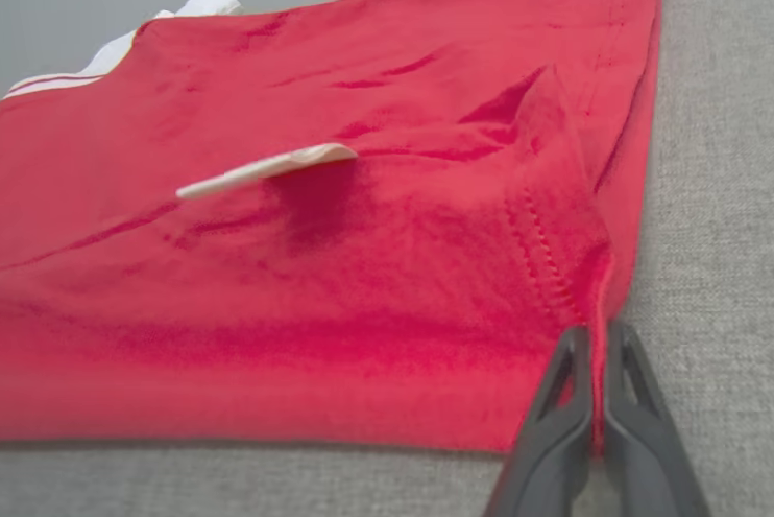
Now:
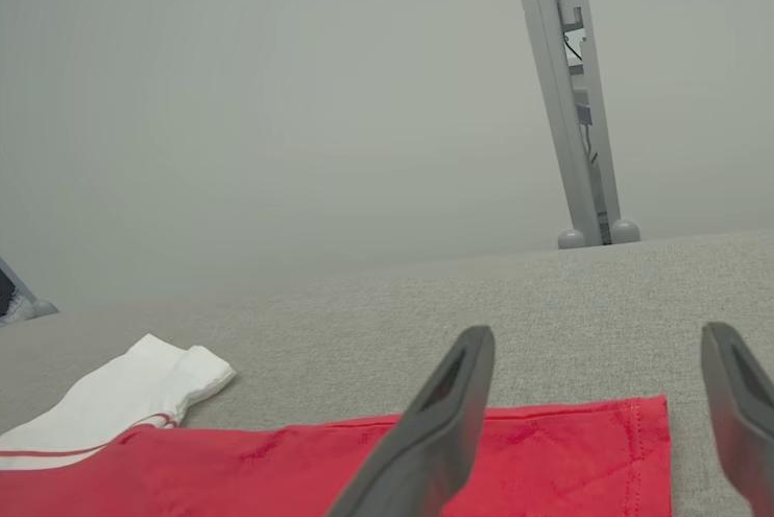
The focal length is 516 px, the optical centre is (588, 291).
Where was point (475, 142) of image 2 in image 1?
out of view
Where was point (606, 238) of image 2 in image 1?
out of view
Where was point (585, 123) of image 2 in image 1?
out of view
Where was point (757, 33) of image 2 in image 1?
out of view
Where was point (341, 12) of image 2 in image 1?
out of view
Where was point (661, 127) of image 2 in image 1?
out of view
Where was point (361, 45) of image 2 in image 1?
out of view
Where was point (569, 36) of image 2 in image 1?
out of view
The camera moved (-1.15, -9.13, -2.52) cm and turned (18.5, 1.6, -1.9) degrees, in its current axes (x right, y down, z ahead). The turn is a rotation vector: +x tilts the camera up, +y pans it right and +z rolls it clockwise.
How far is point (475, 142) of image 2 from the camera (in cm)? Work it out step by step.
Match in image 1: out of view, so can't triangulate
Estimated depth ≈ 66.2 cm
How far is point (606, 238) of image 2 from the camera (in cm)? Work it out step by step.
Match in image 1: out of view, so can't triangulate
Estimated depth ≈ 73.2 cm
